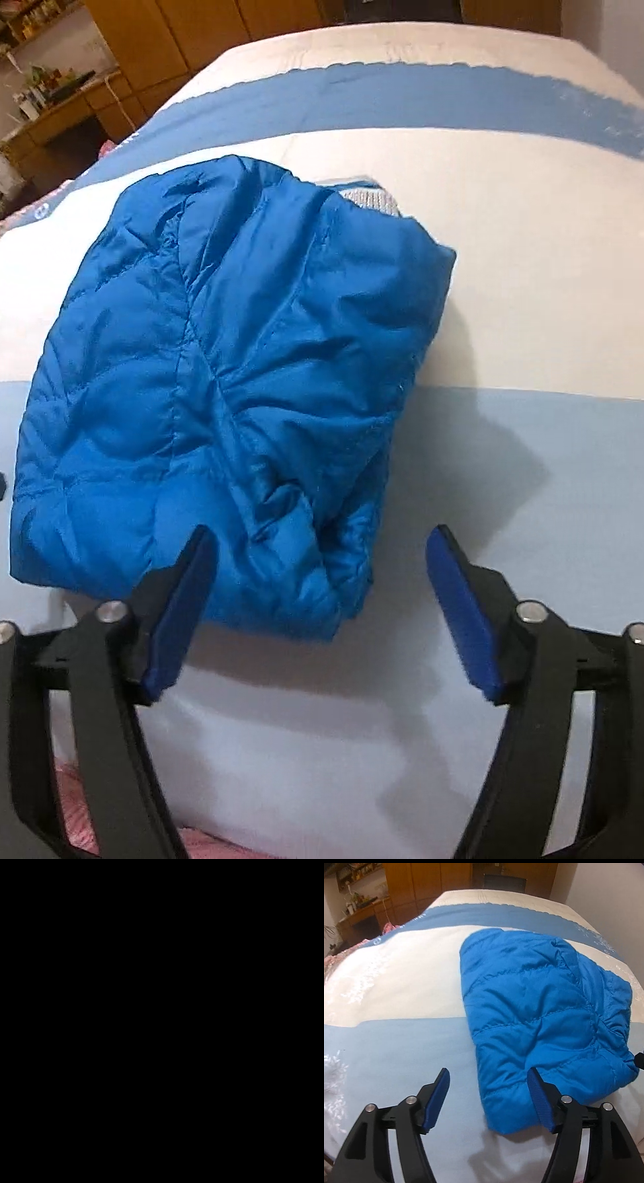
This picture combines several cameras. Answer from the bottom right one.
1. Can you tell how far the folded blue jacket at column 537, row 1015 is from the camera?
155 millimeters
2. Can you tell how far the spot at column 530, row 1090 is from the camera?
98 millimeters
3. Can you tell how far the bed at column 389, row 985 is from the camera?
274 millimeters
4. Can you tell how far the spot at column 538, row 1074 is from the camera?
95 millimeters
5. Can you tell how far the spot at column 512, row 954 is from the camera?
185 millimeters
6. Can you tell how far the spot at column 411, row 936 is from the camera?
372 millimeters
